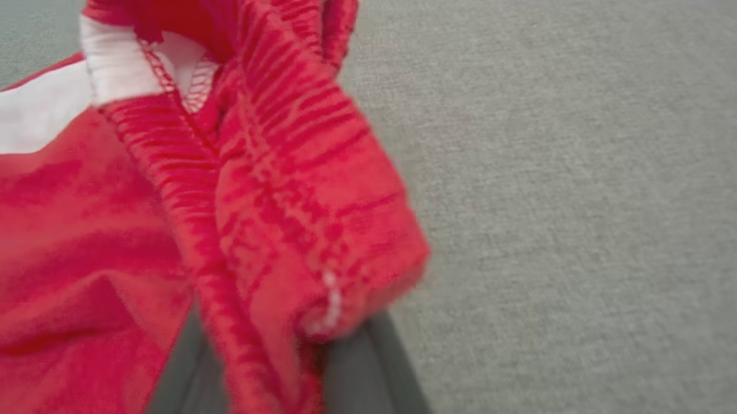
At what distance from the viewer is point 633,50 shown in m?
0.207

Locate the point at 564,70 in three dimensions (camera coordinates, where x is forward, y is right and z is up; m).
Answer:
(0.198, 0.081, 0.057)

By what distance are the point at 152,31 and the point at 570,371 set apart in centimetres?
13.4

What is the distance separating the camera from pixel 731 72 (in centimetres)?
20.1

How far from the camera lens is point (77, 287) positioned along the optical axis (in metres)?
0.117

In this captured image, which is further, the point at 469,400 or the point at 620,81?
the point at 620,81

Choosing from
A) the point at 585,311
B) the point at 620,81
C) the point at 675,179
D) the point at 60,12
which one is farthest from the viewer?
the point at 60,12

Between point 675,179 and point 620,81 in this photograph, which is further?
point 620,81

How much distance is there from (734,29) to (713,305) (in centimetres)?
14.9

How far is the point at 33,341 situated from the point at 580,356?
148 mm

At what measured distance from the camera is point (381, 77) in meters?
0.194

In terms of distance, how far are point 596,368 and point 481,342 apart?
0.095 feet

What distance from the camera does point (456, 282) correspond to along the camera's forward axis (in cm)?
14.4

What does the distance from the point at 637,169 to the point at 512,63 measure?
0.213 ft

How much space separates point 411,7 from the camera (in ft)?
0.749

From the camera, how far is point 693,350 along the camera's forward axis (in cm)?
13.7

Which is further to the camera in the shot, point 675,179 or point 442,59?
point 442,59

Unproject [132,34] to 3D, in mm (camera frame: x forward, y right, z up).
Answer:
(88, -51, 37)

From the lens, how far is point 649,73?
0.198 metres

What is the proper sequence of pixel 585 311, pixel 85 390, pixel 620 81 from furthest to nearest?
pixel 620 81 → pixel 585 311 → pixel 85 390

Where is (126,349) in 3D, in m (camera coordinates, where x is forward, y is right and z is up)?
(0.119, -0.065, -0.039)

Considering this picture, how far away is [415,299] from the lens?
0.459 feet

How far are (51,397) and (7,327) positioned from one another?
0.023 m
